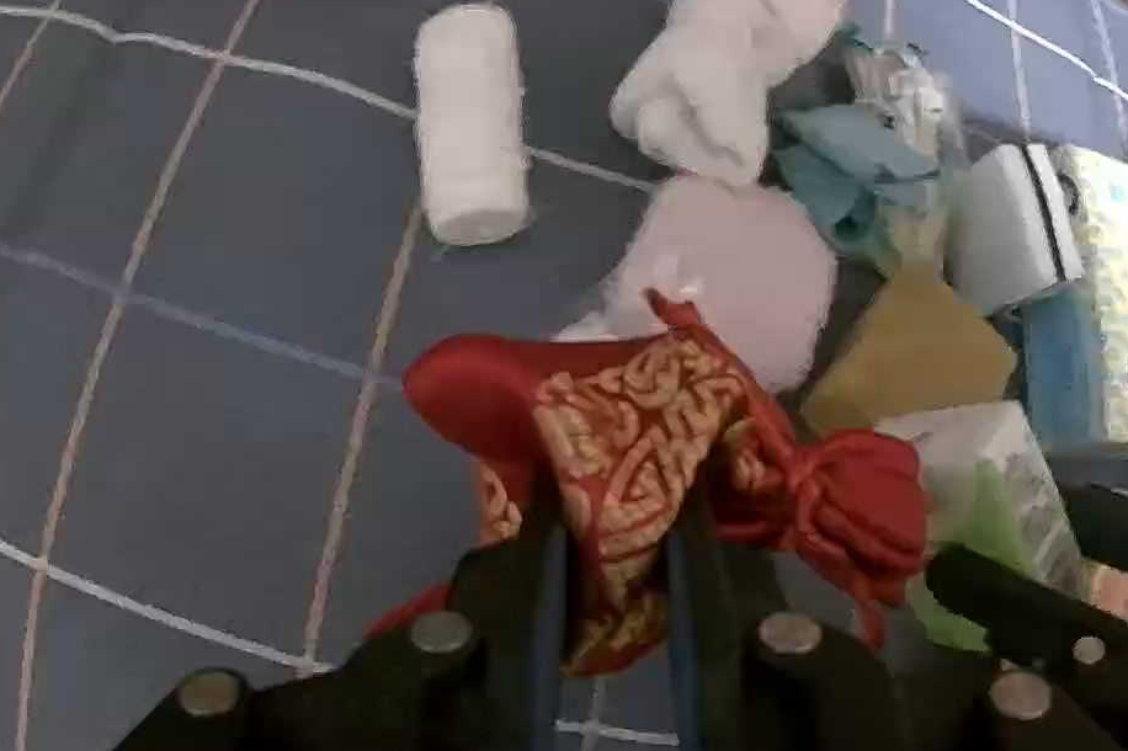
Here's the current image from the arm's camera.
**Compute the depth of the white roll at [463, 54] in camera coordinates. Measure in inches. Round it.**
9 in

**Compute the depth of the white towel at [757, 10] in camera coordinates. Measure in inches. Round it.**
10 in

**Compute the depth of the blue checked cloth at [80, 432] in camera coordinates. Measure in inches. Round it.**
8 in

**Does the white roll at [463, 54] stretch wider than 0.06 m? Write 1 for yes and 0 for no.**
0

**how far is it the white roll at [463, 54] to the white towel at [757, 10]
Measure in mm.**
103 mm

